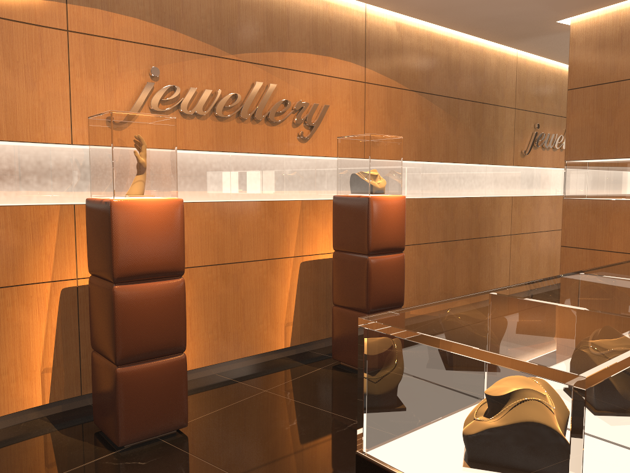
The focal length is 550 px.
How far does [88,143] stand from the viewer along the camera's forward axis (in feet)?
11.1

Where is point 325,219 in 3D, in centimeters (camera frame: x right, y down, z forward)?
(10, -16, 519)

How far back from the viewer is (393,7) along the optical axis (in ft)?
17.4

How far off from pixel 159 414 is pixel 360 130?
3.28 metres

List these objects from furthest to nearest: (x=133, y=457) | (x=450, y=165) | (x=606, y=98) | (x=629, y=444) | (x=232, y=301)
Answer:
(x=450, y=165), (x=606, y=98), (x=232, y=301), (x=133, y=457), (x=629, y=444)

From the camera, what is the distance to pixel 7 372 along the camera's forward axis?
11.5 ft

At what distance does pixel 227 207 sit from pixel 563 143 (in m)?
5.71

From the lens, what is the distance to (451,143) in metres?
6.36

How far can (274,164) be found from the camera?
477 cm

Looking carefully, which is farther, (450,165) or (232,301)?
(450,165)

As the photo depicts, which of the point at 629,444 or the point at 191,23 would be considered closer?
the point at 629,444

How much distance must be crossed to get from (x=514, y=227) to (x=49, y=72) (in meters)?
5.92

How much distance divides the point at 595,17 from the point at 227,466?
212 inches

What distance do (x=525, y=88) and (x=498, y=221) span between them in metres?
1.84

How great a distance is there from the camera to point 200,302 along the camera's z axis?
14.4 ft

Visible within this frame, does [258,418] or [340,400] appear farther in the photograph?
[340,400]

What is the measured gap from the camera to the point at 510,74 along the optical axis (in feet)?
23.1

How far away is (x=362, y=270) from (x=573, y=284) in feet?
8.60

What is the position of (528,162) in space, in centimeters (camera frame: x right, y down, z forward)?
(292, -102, 748)

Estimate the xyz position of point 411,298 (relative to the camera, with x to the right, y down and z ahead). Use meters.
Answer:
(1.08, 0.69, 6.09)

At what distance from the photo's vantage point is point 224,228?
177 inches

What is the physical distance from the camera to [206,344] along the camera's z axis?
176 inches

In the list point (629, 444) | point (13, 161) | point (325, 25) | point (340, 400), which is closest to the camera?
point (629, 444)
